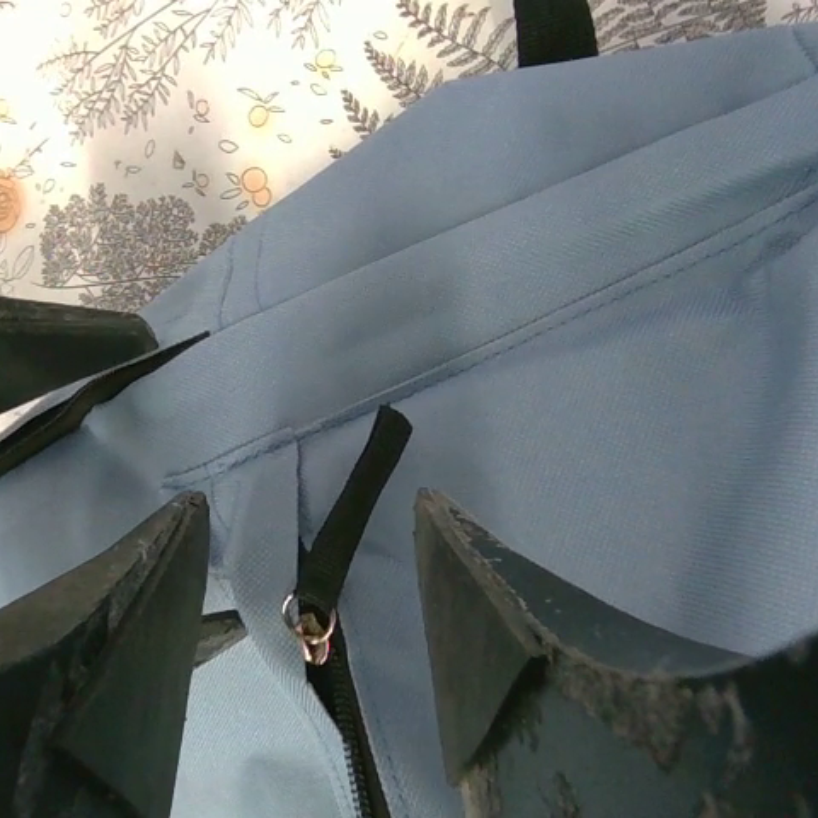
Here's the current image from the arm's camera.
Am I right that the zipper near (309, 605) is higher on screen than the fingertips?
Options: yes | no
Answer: no
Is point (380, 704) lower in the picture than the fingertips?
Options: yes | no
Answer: yes
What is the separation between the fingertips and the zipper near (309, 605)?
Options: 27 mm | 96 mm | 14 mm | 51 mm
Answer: 27 mm
